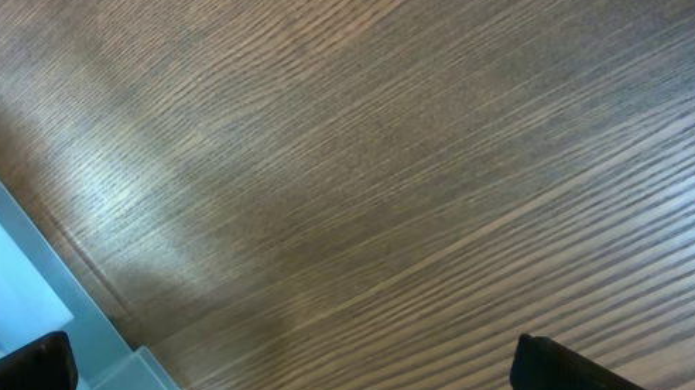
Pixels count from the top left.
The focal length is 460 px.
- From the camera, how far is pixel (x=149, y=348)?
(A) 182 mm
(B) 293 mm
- (B) 293 mm
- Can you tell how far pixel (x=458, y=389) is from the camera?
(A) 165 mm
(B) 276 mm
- (B) 276 mm
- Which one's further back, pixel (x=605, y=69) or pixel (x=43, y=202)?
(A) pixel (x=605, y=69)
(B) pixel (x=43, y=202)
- (B) pixel (x=43, y=202)
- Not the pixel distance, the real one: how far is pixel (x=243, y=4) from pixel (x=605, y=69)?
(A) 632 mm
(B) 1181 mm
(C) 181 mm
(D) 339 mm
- (C) 181 mm
